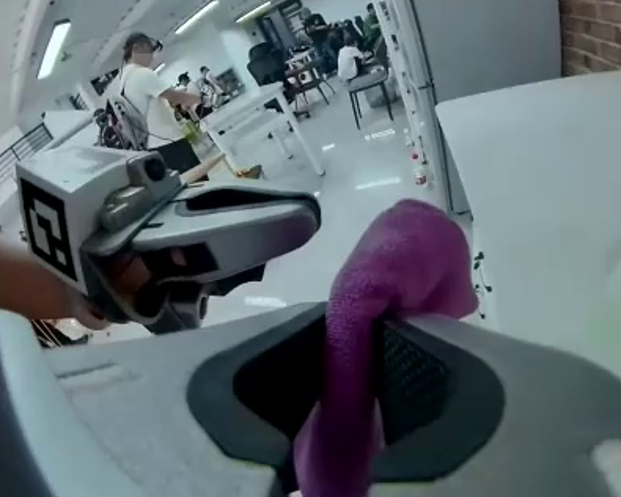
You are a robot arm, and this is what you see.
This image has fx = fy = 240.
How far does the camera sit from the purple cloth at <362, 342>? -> About 0.095 meters
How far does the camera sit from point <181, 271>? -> About 0.135 meters
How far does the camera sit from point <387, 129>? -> About 1.898 meters
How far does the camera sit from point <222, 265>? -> About 0.130 meters
